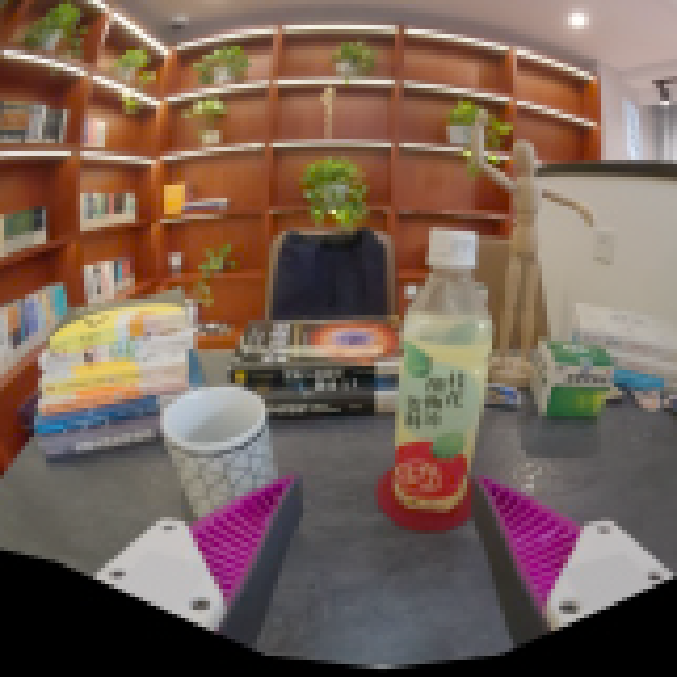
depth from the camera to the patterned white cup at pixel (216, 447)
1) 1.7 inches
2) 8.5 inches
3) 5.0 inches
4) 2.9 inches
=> 2)
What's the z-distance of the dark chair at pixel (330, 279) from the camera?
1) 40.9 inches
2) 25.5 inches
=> 1)
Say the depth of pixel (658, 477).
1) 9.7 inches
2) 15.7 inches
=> 1)
